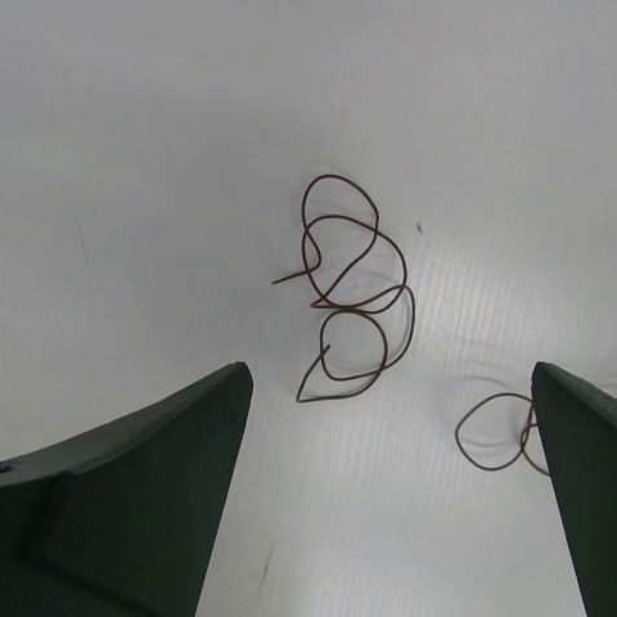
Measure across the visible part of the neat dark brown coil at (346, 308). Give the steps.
Physical size: about 12.9 cm
Edge pixels: (321, 175), (363, 391)
Size in pixels = sqrt((363 - 321)^2 + (391 - 175)^2) = 220 px
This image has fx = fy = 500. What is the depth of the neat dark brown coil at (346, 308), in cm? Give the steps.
Depth = focal length * physical size / size in pixels = 500 * 12.9 / 220 = 29.3 cm
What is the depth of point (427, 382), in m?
0.310
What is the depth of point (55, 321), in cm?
28.2
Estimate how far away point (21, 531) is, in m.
0.061
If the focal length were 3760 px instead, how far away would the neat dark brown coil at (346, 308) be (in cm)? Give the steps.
Depth = focal length * physical size / size in pixels = 3760 * 12.9 / 220 = 220.5 cm
